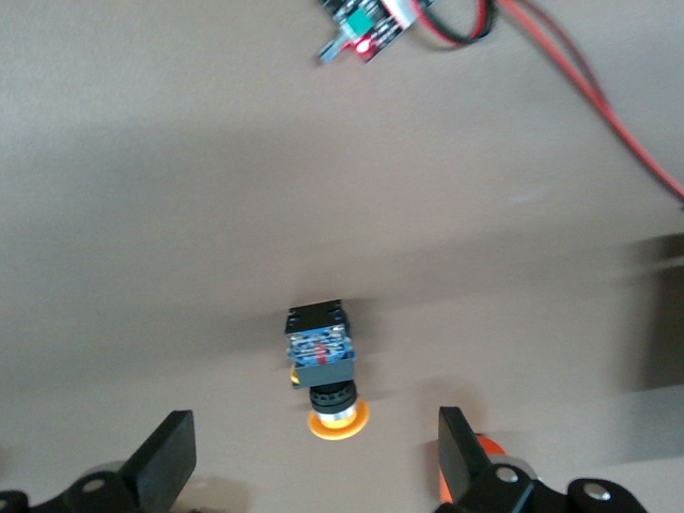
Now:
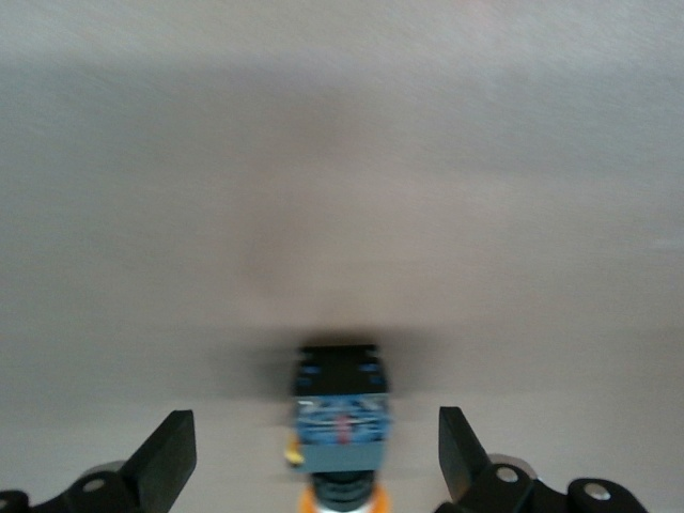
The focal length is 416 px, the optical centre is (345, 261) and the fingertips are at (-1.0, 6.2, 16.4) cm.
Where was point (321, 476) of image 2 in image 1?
[313, 390]
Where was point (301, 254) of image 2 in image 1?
[275, 244]
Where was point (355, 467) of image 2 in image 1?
[334, 380]
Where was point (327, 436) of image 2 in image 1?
[311, 359]
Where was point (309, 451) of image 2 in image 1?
[300, 372]
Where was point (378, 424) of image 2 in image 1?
[344, 346]
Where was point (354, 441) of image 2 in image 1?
[329, 361]
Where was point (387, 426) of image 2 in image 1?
[349, 347]
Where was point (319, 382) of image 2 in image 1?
[299, 324]
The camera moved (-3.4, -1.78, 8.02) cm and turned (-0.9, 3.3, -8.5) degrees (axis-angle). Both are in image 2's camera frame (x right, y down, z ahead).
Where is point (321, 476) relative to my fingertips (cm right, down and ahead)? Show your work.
Same point in image 1: (313, 390)
Lens distortion: small
Without the rotation = (313, 390) rotated by (0.9, -3.3, 8.5) degrees = (271, 376)
Disparity in y = 376 - 476 = -100 px
Pixels from centre = 376 - 261 = 115 px
Depth = (focal length × move down - pixels from centre × move ahead) / disparity = (416 × (-1.78) - 115 × 8.02) / (-100) = (-740.48 - 922.3) / (-100) = -1662.78 / (-100) = 16.6 cm
Right of the camera = (x - centre x) × depth / focal length = (321 - 345) × 16.6 / 416 = -1.0 cm
Down from the camera = (y - centre y) × depth / focal length = (476 - 261) × 16.6 / 416 = 8.6 cm
From the fingertips = (right, down, depth) - fingertips = (-1.0, 8.6, 16.6) - (-1.0, 6.2, 16.4) = (0.0, 2.4, 0.2) cm
Between the fingers? no
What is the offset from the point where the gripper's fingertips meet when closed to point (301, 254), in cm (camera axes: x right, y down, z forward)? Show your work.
Same point in image 1: (275, 244)
Lens distortion: small
Without the rotation = (275, 244) rotated by (0.9, -3.3, 8.5) degrees = (254, 225)
Disparity in x = 254 - 301 = -47 px
Pixels from centre = 254 - 345 = -91 px
Depth = (focal length × move right - pixels from centre × move ahead) / disparity = (416 × (-3.4) - (-91) × 8.02) / (-47) = (-1414.4 - (-729.82)) / (-47) = -684.58 / (-47) = 14.6 cm
Right of the camera = (x - centre x) × depth / focal length = (301 - 345) × 14.6 / 416 = -1.5 cm
Down from the camera = (y - centre y) × depth / focal length = (254 - 261) × 14.6 / 416 = -0.2 cm
From the fingertips = (right, down, depth) - fingertips = (-1.5, -0.2, 14.6) - (-1.0, 6.2, 16.4) = (-0.5, -6.4, -1.8) cm
Between the fingers? no
